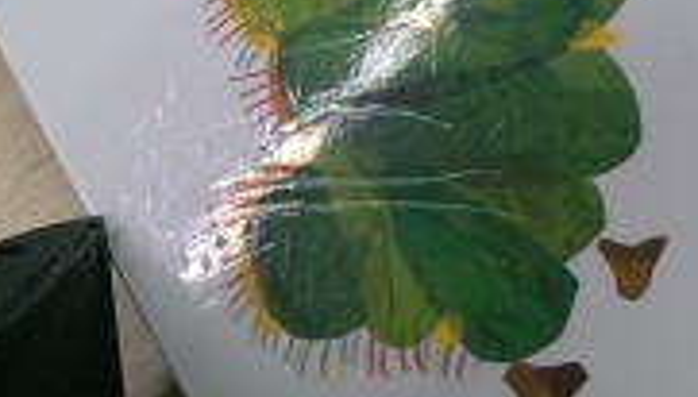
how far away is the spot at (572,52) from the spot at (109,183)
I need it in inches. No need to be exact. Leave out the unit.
2
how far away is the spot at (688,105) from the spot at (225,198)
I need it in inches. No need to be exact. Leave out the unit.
2
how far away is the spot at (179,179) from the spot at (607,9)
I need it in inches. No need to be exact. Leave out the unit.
2
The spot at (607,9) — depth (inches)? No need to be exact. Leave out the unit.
3
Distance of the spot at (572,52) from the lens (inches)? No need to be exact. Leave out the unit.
3
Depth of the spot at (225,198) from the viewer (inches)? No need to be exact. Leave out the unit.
3
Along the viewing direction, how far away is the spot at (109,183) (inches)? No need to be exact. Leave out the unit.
4
